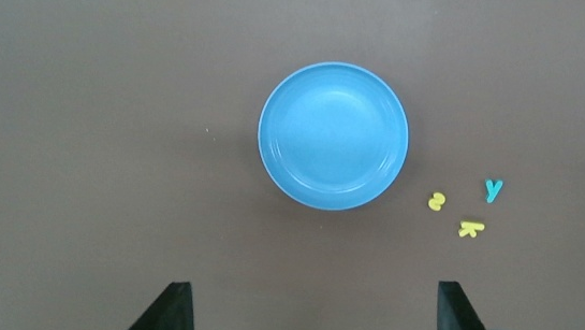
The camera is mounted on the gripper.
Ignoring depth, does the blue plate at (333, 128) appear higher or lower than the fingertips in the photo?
Higher
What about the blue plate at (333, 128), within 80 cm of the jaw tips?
Yep
